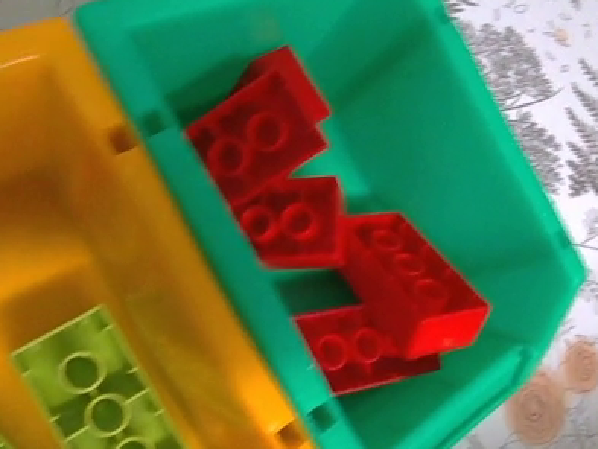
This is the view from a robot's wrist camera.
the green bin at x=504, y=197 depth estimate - 0.21 m.
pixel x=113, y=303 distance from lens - 0.21 m.
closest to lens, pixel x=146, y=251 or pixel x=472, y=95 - Pixel x=146, y=251.
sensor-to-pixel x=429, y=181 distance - 0.24 m.
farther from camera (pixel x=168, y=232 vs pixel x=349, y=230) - Pixel x=349, y=230.
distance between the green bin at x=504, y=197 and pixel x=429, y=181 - 0.04 m.
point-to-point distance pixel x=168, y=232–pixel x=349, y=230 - 0.10 m.
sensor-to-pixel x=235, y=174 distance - 0.21 m.
